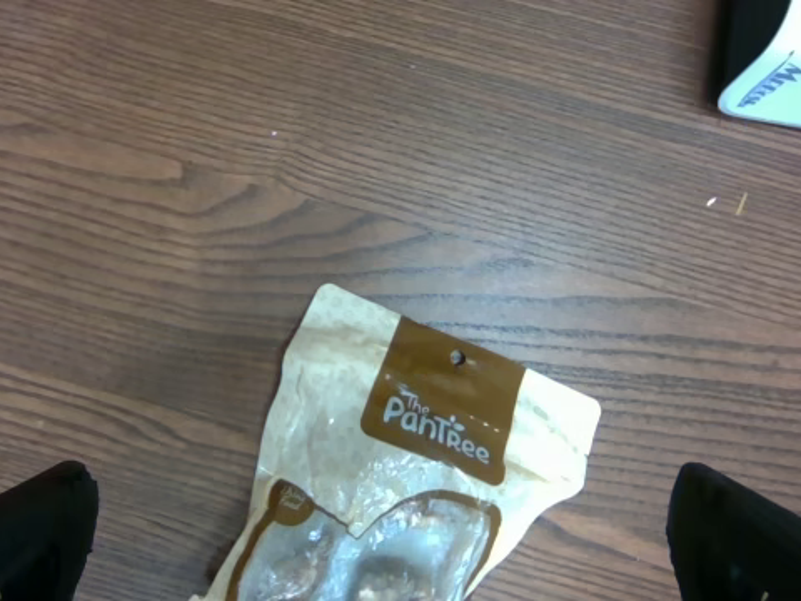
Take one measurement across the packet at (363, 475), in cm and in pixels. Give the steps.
True size ≈ 13.9 cm
Endpoints: (263, 441), (525, 530)
Size in pixels = √((525 − 263)² + (530 − 441)²) = 277 px
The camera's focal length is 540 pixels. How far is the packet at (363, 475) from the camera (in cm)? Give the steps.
Distance = focal length × true size / size in pixels = 540 × 13.9 / 277 = 27.1 cm
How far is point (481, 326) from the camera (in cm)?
28.3
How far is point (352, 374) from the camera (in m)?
0.275
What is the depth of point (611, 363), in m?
0.284
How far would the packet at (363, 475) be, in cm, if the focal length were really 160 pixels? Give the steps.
Distance = focal length × true size / size in pixels = 160 × 13.9 / 277 = 8.0 cm
